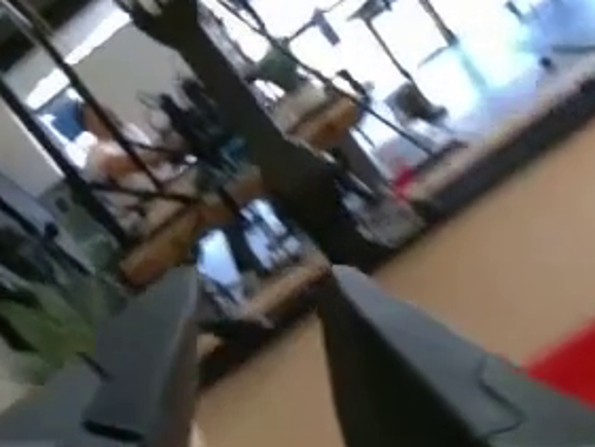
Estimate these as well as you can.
Operator: whether the surface at (587, 162) is farther from the viewer than the surface at (210, 191)
Robot: no
Operator: From the camera, how far is the surface at (422, 392) (meters)?
Robot: 0.073 metres
Operator: As seen in the photo, which lies farther from the camera: the surface at (329, 32) or the surface at (246, 111)?
Robot: the surface at (329, 32)
Operator: distance the surface at (221, 390) and the surface at (210, 191)
(Unit: meters)
Robot: 1.226 metres
